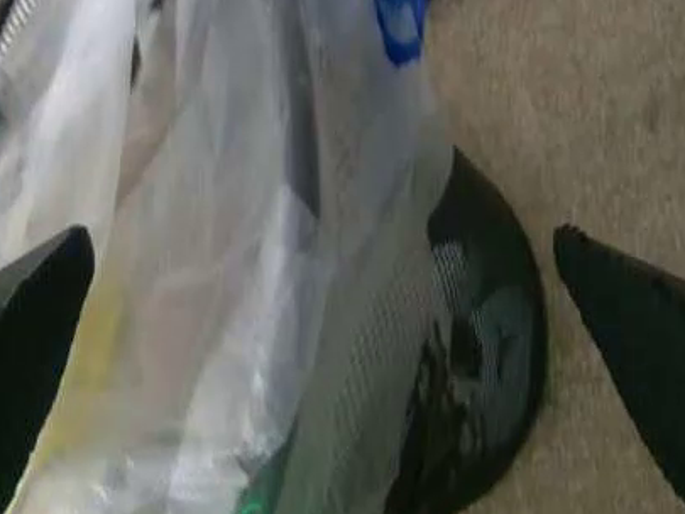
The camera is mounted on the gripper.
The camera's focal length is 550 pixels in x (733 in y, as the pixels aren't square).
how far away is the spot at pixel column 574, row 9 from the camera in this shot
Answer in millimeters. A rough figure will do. 355 mm
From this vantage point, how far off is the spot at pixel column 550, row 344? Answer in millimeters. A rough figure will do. 334 mm
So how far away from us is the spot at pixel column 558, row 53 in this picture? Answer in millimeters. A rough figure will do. 356 mm
